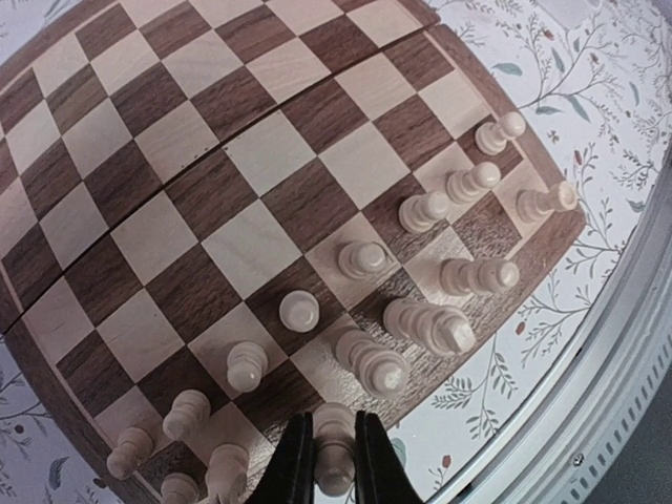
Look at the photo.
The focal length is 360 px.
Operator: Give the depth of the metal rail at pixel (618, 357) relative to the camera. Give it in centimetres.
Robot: Roughly 19.6 cm
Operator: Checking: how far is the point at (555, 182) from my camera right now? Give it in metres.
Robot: Roughly 0.170 m
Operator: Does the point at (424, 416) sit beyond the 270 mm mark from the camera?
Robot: No
